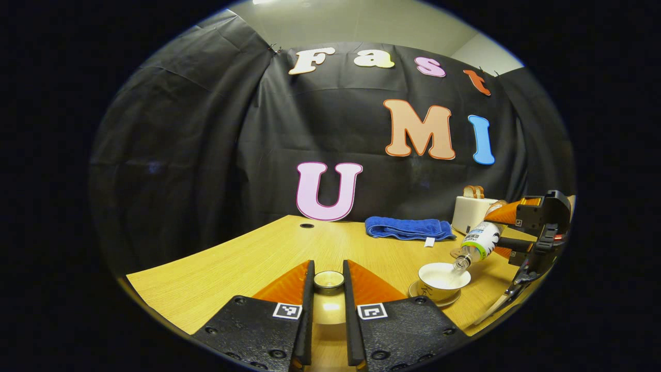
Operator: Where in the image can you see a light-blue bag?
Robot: Not in the image.
Operator: What distance is the table at (247,264) from the camera at, in cm?
Robot: Roughly 26.2 cm.
Operator: What depth would a depth sensor at the camera report for the spot at pixel (461,143), in cm?
Robot: Roughly 57.7 cm.
